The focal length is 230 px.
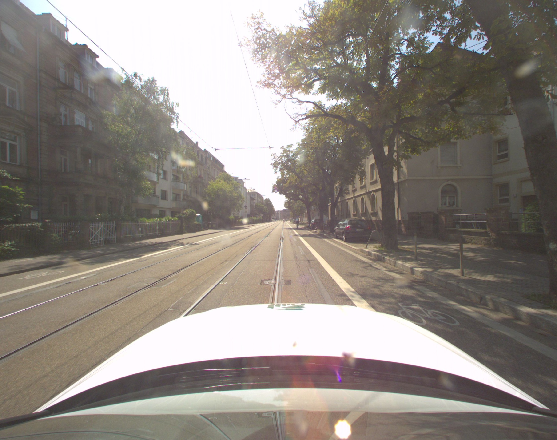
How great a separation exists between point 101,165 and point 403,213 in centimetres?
2682

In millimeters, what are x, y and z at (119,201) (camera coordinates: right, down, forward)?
(-15355, -1798, 22379)

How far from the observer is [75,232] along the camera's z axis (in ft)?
44.2

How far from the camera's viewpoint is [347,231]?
14.6m

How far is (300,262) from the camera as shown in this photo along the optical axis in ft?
26.4

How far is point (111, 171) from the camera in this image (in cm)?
2323

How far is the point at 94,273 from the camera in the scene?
6.91 m

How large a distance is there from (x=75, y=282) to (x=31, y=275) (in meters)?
2.59

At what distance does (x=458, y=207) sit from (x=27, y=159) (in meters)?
29.7

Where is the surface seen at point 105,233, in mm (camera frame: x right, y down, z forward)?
(-11469, 872, 15423)

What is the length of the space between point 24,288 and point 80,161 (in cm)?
1616

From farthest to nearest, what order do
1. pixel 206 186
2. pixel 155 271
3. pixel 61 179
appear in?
1. pixel 206 186
2. pixel 61 179
3. pixel 155 271

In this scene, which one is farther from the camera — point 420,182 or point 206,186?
point 206,186

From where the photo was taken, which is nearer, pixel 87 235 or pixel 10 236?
pixel 10 236

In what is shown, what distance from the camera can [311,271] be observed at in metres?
6.59

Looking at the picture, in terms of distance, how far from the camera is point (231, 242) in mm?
15937

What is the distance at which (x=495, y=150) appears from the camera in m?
15.5

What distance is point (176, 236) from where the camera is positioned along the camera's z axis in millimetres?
23067

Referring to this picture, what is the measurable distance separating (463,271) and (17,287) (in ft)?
36.0

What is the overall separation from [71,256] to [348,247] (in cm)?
1306

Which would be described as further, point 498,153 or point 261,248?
point 498,153

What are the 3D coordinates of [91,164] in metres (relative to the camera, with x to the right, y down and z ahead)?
(-17.11, -5.04, 21.17)

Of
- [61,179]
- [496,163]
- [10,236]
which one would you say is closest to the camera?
[10,236]
